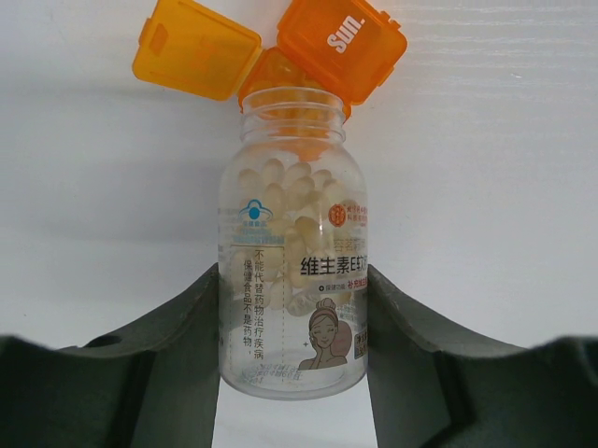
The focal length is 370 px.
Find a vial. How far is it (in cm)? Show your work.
Location: (293, 209)
Opposite edges: (292, 87), (292, 399)
Apparent span = 399 - 87 = 312 px
Real span ≈ 9.3 cm
Depth = focal length × real span / apparent span = 370 × 9.3 / 312 = 11.0 cm
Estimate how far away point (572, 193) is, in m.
0.17
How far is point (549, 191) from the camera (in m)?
0.17
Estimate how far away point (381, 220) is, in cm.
18.7
